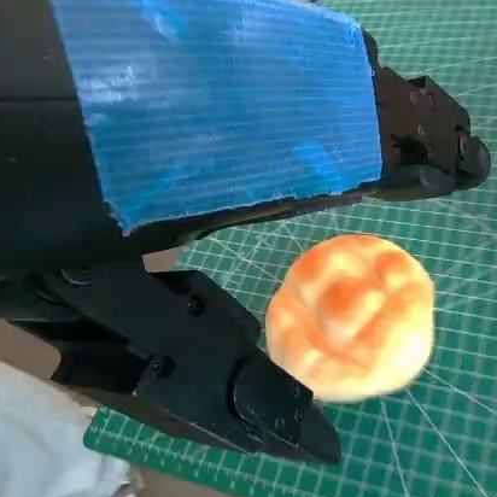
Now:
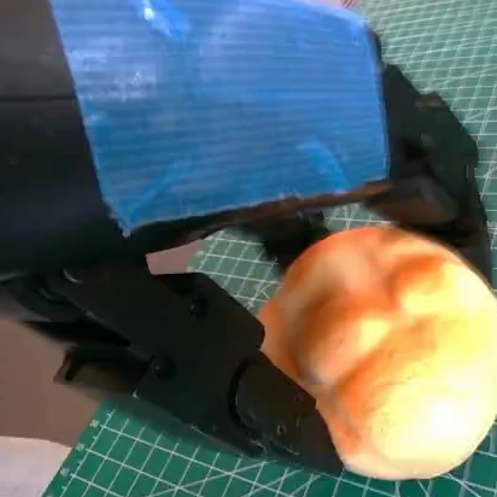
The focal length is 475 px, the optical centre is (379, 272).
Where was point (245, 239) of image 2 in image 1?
hidden
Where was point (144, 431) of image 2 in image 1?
hidden
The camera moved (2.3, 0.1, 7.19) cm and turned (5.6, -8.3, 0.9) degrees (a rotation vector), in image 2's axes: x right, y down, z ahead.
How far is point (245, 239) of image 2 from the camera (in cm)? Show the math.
In image 1: hidden, so can't triangulate
Estimated depth ≈ 23.0 cm
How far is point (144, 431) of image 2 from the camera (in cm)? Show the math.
In image 1: hidden, so can't triangulate
Estimated depth ≈ 18.2 cm
